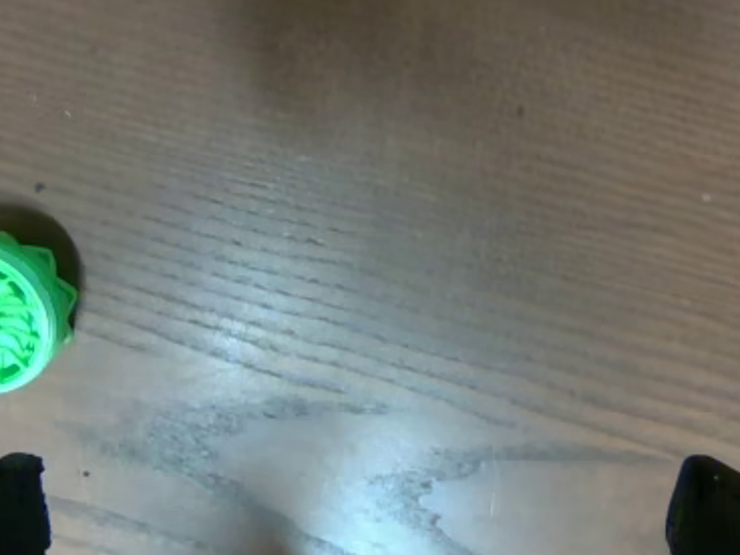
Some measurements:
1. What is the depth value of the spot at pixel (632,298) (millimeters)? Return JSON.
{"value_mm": 236}
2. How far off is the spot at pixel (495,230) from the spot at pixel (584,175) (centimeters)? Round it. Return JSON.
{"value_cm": 3}
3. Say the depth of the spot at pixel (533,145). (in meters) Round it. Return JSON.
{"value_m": 0.22}
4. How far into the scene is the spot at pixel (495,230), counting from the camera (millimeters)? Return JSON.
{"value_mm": 227}
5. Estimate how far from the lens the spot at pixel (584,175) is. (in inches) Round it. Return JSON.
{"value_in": 9}
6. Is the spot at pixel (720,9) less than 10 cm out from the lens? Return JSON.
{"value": false}
